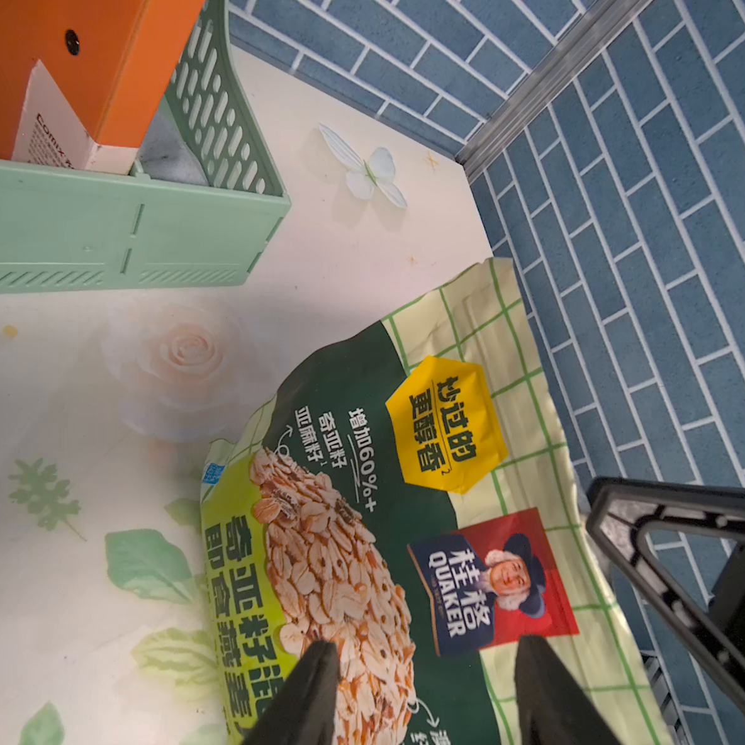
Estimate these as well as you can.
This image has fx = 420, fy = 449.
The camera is 0.284 metres above the work surface.
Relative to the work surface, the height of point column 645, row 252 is 0.166 metres.
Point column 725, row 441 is 0.168 metres above the work surface.
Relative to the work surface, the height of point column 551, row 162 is 0.101 metres.
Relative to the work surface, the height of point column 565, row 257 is 0.074 metres.
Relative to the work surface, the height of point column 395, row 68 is 0.039 metres.
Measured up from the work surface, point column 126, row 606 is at 0.000 metres.
